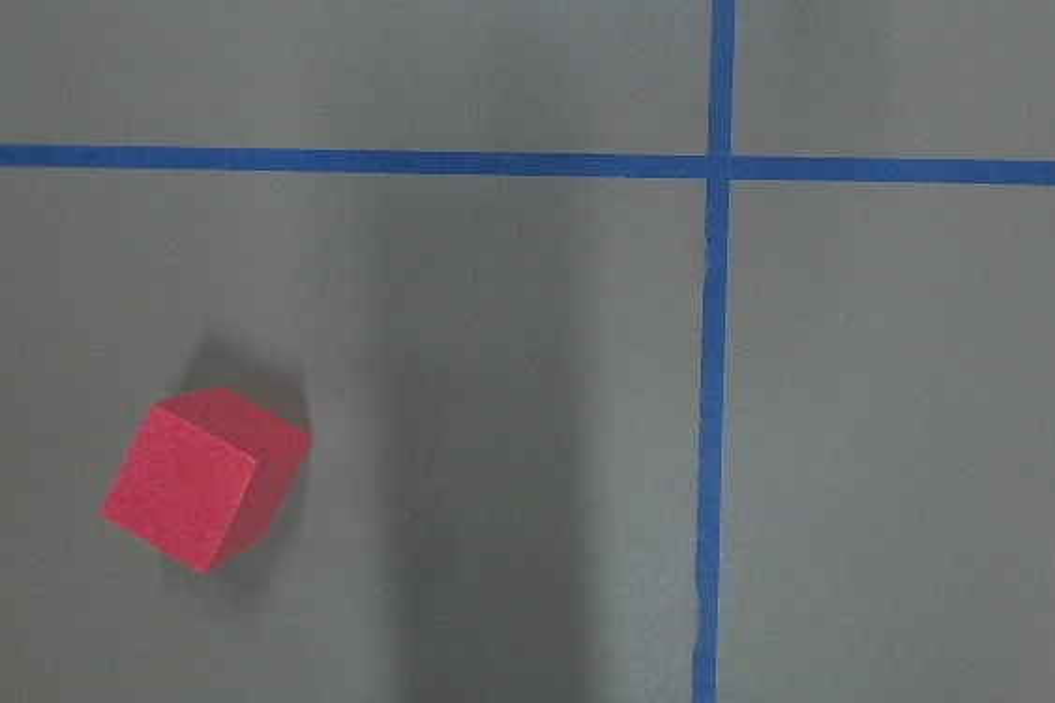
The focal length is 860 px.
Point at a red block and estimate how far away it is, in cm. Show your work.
Location: (210, 463)
Edges: (163, 552), (246, 399)
Size in pixels = √((246 − 163)² + (552 − 399)²) = 174 px
Real size ≈ 7.0 cm
Depth = focal length × real size ÷ size in pixels = 860 × 7.0 ÷ 174 = 34.6 cm
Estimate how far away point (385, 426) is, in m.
0.38
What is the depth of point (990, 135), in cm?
36.6
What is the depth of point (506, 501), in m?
0.38
